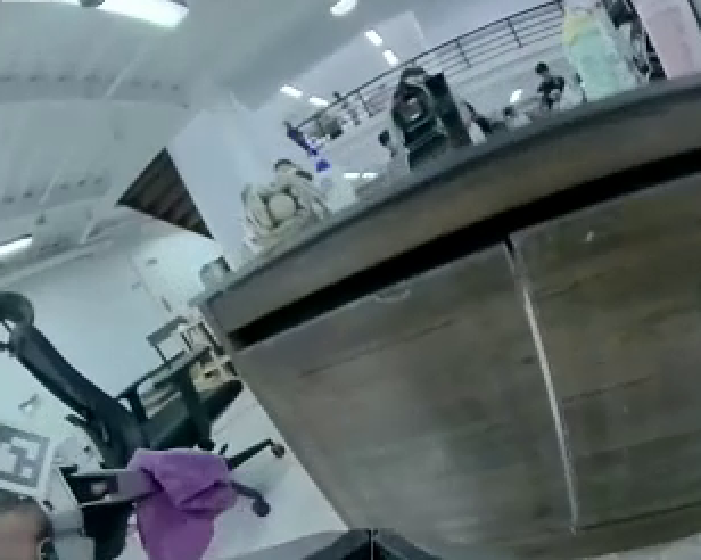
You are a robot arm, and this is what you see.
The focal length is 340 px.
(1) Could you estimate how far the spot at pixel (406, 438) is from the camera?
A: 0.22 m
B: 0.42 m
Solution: B: 0.42 m
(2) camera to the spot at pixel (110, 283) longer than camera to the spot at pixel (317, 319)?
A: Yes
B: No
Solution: A: Yes
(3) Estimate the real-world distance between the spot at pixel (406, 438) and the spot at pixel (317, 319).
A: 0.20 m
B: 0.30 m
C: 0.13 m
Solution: A: 0.20 m
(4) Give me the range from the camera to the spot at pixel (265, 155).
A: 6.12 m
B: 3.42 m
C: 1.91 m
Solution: B: 3.42 m
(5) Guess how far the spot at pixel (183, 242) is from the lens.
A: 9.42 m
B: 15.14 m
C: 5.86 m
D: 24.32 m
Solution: C: 5.86 m
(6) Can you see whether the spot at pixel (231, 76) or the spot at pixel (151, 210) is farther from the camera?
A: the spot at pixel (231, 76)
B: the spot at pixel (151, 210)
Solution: B: the spot at pixel (151, 210)
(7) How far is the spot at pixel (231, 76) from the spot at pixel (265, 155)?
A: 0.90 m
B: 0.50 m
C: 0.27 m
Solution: A: 0.90 m
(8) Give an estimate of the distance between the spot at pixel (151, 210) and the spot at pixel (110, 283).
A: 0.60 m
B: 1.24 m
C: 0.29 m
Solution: B: 1.24 m
